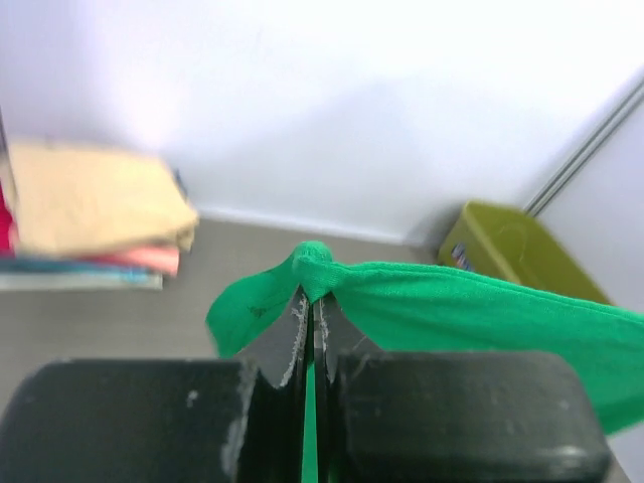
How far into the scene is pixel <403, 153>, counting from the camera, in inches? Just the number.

33.9

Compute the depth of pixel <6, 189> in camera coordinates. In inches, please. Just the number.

20.9

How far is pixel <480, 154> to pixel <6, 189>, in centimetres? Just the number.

88.6

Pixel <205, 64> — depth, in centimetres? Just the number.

65.9

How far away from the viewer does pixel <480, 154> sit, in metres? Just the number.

0.905

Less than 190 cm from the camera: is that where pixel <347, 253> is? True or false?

true

